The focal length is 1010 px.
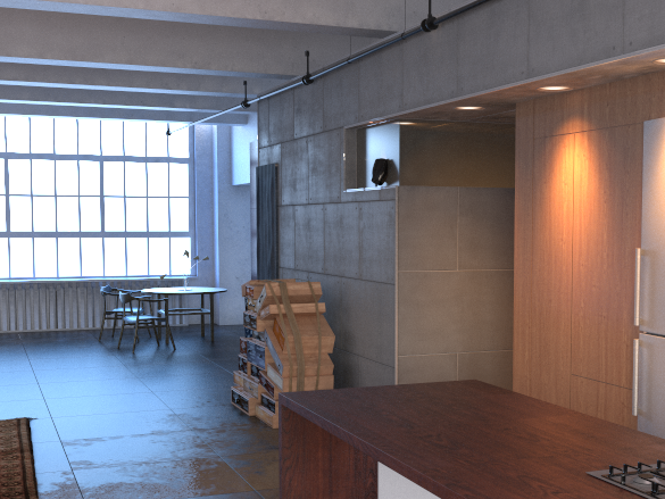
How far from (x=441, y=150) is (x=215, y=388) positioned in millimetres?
4251

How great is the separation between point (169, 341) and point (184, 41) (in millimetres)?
6134

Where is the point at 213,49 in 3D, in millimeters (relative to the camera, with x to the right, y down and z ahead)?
(-1262, -2128, 11071)

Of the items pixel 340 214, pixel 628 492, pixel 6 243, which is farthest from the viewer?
pixel 6 243

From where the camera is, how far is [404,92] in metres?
8.07

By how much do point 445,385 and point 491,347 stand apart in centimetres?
328

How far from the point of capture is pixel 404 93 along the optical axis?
807 cm

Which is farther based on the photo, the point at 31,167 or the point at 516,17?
the point at 31,167

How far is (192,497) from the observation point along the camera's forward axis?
6.79 metres

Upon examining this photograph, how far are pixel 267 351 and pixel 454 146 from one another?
101 inches

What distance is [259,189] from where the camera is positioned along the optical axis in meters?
12.2

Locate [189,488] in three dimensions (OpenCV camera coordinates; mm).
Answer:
(-990, 1658, 7025)

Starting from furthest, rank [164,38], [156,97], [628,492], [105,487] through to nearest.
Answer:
[156,97], [164,38], [105,487], [628,492]

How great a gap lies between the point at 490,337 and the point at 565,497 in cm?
545

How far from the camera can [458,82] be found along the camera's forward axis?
7.13 meters

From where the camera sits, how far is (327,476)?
5.27 metres

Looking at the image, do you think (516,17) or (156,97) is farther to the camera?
(156,97)

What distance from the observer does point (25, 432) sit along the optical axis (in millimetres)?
8882

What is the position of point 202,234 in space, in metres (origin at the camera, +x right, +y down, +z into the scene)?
(-2.33, -0.26, 18.56)

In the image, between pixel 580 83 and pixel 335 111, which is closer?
pixel 580 83

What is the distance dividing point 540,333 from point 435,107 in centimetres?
193

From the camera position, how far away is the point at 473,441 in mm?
3985

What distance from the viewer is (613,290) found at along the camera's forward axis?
6.16 meters
